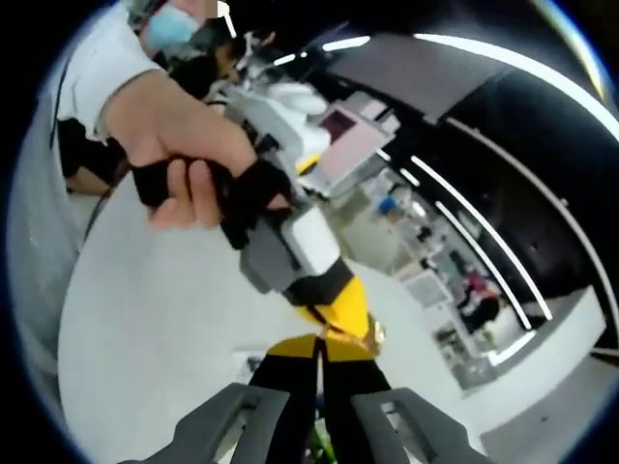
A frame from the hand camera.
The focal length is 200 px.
Query: How much further from the camera does the spot at (350, 73) appear to be than the spot at (191, 274)? Use mm. Leave out the unit.
Result: 255
Query: How much further from the camera does the spot at (431, 98) appear to be than the spot at (177, 373)? Use mm. Leave out the unit.
Result: 173
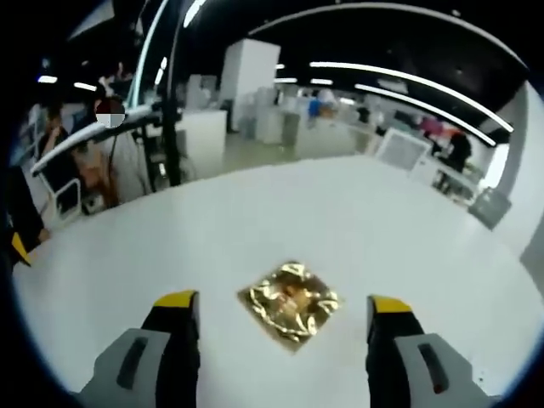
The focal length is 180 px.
Query: How much further from the camera does the spot at (296, 106) appear to be than the spot at (139, 160)? Use mm. Leave out the unit.
Result: 1379
Query: How much further from the camera does the spot at (416, 189) appear to be than the spot at (309, 179)? Use mm. Leave out the unit.
Result: 77
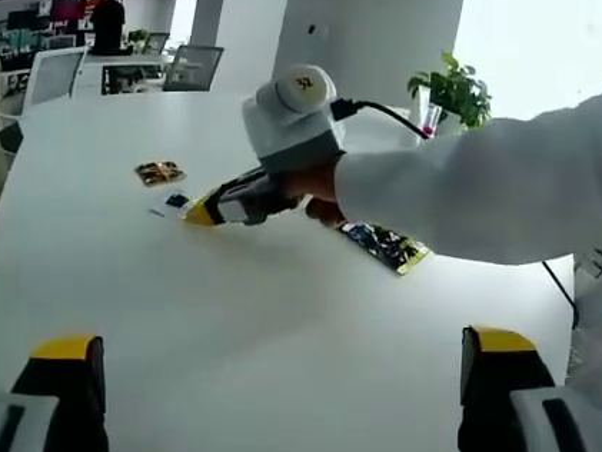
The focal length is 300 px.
Query: How much further from the camera does the spot at (63, 19) appear to be than the spot at (99, 159)? Use mm. Leave out the unit.
Result: 2065
Query: How much further from the camera does the spot at (309, 272) appear to be than the spot at (382, 205)? Use mm. Leave out the unit.
Result: 84
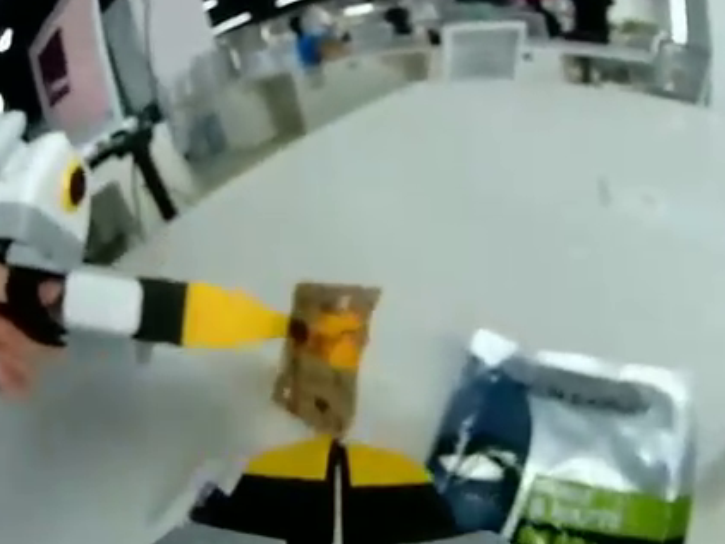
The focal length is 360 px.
Query: How much further from the camera does the spot at (213, 110) appear to be than the spot at (267, 66)? Use mm. Leave out the unit.
Result: 467
Query: How much further from the camera does the spot at (138, 354) appear to be than the spot at (408, 421)? Use mm. Leave out the unit.
Result: 69
